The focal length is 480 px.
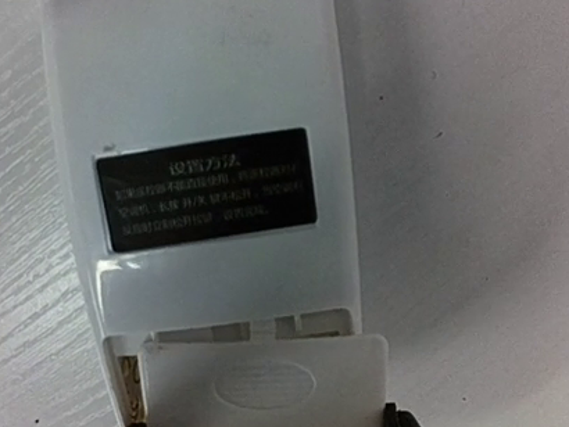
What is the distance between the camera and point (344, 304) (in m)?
0.09

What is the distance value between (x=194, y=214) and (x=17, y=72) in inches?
2.04

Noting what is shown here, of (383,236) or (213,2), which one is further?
(383,236)

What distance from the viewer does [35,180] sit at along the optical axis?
9.4cm

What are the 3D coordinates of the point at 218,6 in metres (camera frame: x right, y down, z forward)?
(-0.011, -0.035, 0.075)

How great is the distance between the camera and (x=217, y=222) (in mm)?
83

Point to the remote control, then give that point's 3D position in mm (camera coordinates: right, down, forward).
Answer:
[197, 78], at (-14, -23, 77)

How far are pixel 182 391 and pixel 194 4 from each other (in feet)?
0.23

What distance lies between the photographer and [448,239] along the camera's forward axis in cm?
10.9

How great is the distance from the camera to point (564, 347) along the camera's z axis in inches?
4.83

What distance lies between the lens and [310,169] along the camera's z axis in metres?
0.08

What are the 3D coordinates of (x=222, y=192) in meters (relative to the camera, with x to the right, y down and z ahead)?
(-0.011, -0.004, 0.082)

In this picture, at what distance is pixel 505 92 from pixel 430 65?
2.1 centimetres

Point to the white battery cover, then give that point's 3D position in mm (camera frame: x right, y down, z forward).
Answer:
(267, 402), at (-3, 37, 88)

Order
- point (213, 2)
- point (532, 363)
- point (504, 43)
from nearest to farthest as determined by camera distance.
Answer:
1. point (213, 2)
2. point (504, 43)
3. point (532, 363)

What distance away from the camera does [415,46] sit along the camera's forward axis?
98 mm

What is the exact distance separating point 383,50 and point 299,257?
4.8 cm

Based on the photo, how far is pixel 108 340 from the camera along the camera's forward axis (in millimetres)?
87

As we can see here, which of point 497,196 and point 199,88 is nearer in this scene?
point 199,88
